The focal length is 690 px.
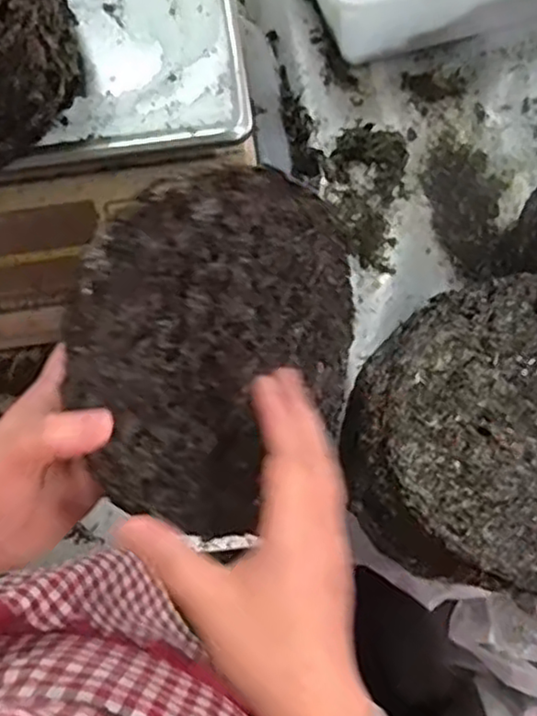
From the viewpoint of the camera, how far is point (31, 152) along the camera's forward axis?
1.687 ft

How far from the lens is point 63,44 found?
1.591 feet

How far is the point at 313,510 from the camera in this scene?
0.34m

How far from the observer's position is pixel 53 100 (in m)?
0.50

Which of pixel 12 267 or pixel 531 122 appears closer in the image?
pixel 12 267

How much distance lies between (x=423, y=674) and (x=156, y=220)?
979 millimetres

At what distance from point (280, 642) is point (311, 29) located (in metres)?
0.60

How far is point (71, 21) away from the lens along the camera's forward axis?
20.26 inches

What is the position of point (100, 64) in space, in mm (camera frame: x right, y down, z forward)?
(-132, -231, 541)

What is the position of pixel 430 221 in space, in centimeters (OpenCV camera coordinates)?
(15.0, -12.7, 63.5)

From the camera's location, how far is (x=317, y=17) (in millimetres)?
704

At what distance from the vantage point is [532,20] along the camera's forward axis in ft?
2.29

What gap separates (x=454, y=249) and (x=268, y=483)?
371mm

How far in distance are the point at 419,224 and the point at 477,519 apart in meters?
0.30

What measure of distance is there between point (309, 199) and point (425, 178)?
29.1cm

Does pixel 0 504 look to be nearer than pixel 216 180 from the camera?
Yes

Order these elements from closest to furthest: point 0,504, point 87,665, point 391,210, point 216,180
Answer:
1. point 0,504
2. point 216,180
3. point 87,665
4. point 391,210

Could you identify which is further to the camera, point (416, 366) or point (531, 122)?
point (531, 122)

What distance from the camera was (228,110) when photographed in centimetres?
52.2

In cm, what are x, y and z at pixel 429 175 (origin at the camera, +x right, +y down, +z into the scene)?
(15.2, -17.2, 64.7)

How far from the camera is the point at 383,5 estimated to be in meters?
0.60

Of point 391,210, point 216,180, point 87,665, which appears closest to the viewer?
point 216,180

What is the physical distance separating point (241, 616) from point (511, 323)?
0.27 m
